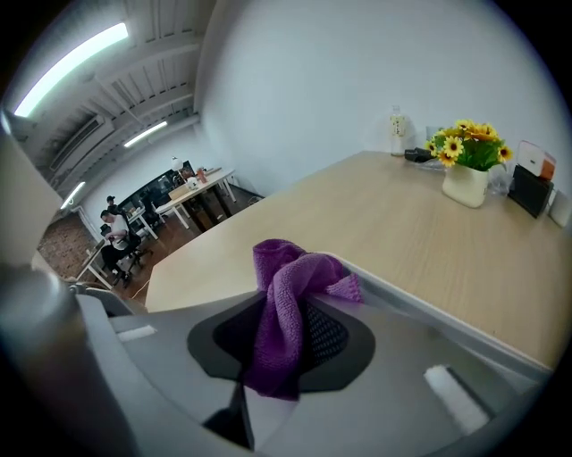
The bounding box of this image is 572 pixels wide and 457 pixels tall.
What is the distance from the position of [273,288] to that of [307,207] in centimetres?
22.3

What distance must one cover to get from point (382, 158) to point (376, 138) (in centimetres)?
17.5

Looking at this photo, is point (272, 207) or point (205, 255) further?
point (272, 207)

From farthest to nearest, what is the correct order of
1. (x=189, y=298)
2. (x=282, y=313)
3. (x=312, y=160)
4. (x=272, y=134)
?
1. (x=272, y=134)
2. (x=312, y=160)
3. (x=189, y=298)
4. (x=282, y=313)

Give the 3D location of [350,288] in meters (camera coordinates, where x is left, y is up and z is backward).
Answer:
(-0.052, -0.050, -0.096)

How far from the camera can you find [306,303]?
0.288ft

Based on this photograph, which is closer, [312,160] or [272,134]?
[312,160]

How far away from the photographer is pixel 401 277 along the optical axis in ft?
0.39

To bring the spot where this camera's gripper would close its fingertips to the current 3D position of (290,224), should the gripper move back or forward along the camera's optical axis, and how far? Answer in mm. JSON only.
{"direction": "forward", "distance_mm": 152}

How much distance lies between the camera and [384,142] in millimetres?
503

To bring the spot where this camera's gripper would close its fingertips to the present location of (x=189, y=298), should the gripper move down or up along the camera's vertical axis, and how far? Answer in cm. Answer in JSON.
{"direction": "down", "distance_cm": 6.3}

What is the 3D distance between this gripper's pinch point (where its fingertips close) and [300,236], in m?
0.13

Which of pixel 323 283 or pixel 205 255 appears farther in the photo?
pixel 205 255

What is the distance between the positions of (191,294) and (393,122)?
822 millimetres

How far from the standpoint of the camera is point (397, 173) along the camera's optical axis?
31.8 cm

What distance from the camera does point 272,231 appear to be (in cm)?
25.5

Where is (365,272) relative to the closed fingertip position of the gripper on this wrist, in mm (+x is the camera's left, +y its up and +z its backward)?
(-82, 10, -4)

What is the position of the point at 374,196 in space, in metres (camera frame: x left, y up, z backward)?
(-0.193, 0.063, -0.256)

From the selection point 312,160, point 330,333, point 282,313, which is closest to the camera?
point 330,333

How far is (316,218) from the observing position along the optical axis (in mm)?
252

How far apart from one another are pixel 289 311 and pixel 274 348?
0.03 m

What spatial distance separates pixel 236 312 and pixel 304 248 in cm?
14.5

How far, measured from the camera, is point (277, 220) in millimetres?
283

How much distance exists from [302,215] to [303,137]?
3.006ft

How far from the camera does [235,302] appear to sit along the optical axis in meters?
0.08

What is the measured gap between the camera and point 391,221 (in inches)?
7.46

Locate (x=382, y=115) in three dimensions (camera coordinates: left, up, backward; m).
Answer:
(-0.446, 0.504, -0.430)
